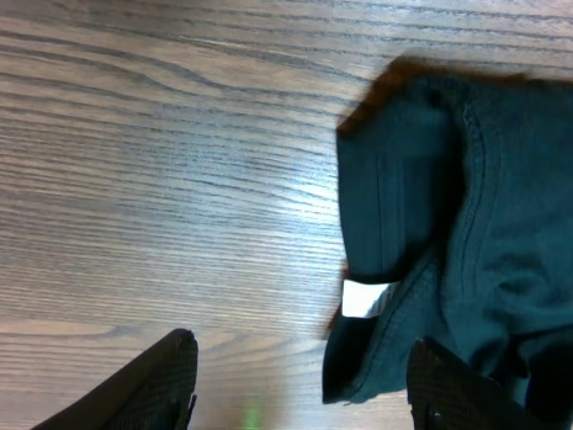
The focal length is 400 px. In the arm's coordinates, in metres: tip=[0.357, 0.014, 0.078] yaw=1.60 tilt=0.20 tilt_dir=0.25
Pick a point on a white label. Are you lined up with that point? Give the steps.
White label: pixel (369, 298)
Spot straight below the gripper: (295, 164)
Gap right in the picture ≈ 0.037 m
Gap up in the picture ≈ -0.076 m
Picture right, in the arm's axes = (cos(yaw), sin(yaw)) = (cos(1.60), sin(1.60)) = (-0.029, 1.000)
Picture up, in the arm's axes = (-sin(yaw), cos(yaw)) = (-1.000, -0.029)
Move = gap right * picture right + gap up * picture up = 0.037 * (-0.029, 1.000) + (-0.076) * (-1.000, -0.029) = (0.075, 0.039) m
Target = tip + move = (0.357, 0.014) + (0.075, 0.039) = (0.432, 0.053) m
Distance to move = sqrt(0.075^2 + 0.039^2) = 0.085 m
Lined up (within 0.02 m)? 0.085 >= 0.02, so no
